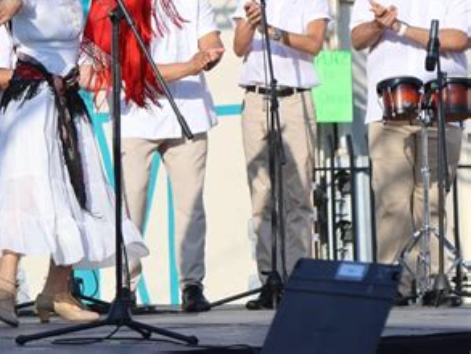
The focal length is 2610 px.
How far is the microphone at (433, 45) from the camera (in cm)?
1293.9
